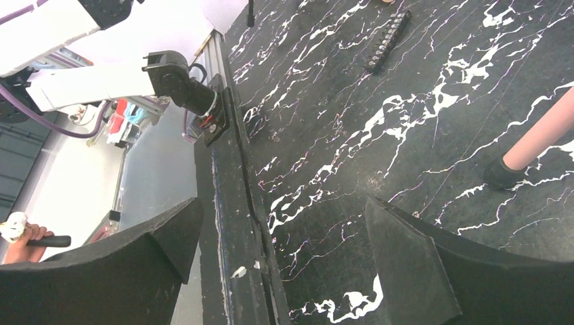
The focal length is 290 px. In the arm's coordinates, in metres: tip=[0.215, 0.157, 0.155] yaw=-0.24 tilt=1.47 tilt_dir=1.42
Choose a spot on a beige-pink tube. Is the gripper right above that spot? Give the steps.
Beige-pink tube: pixel (551, 128)
Spot straight below the gripper: (403, 258)
Offset right in the image: about 0.117 m
Offset up in the image: about 0.034 m
Image right, in the arm's axes = (cos(yaw), sin(yaw)) = (cos(-0.24), sin(-0.24)) = (0.971, -0.238)
Image up, in the arm's axes = (-sin(yaw), cos(yaw)) = (0.238, 0.971)
Move = offset right * image right + offset up * image up = 0.117 * (0.971, -0.238) + 0.034 * (0.238, 0.971) = (0.122, 0.005) m
Target = tip + move = (0.215, 0.157) + (0.122, 0.005) = (0.337, 0.162) m
Length of the move = sqrt(0.122^2 + 0.005^2) = 0.122 m
Lined up (within 0.02 m)? 0.122 >= 0.02, so no
